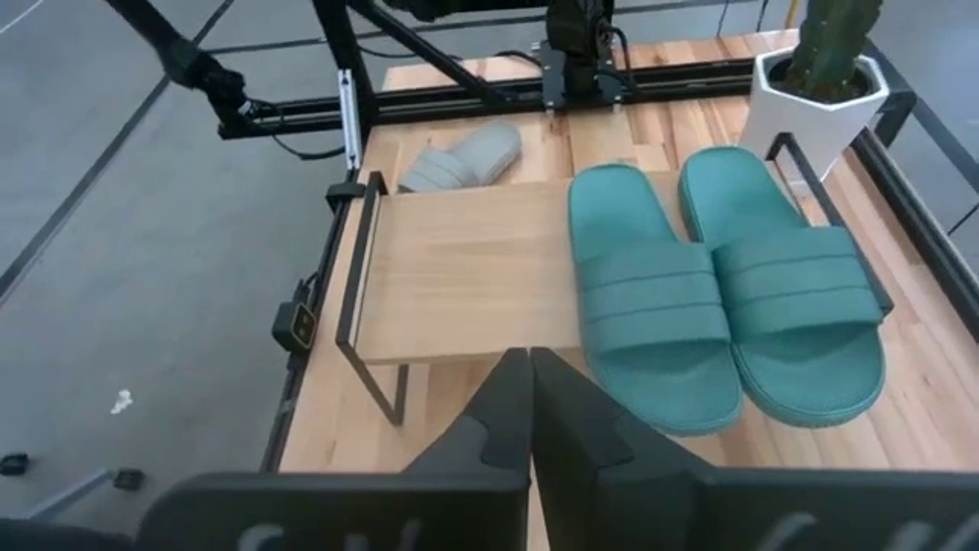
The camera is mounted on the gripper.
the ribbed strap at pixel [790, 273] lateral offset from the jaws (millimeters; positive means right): +202
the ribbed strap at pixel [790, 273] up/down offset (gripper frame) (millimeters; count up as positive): -60
